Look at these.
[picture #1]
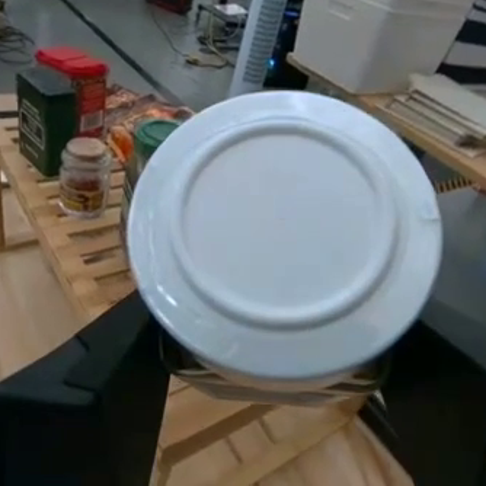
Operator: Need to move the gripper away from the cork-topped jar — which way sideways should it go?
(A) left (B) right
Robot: (B)
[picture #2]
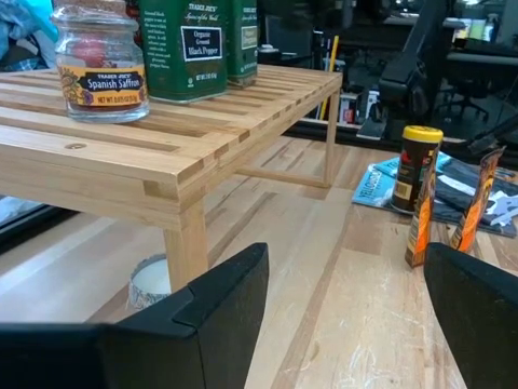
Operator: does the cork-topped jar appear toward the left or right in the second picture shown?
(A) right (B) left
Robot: (B)
